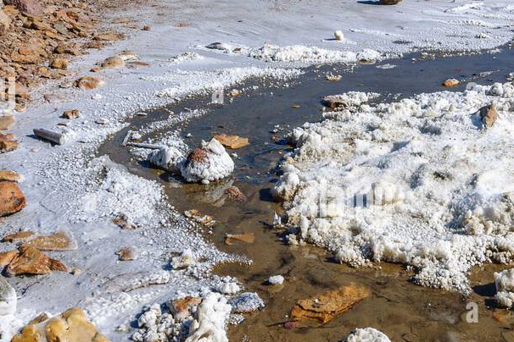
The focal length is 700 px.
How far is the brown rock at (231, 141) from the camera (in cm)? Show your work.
Edge pixels: (213, 139), (248, 142)
Actual size: about 37.6 cm
Size in the image = sqrt((248 - 213)^2 + (142 - 139)^2) = 35 px
Distance = focal length * actual size / size in the image = 700 * 37.6 / 35 = 752.0 cm
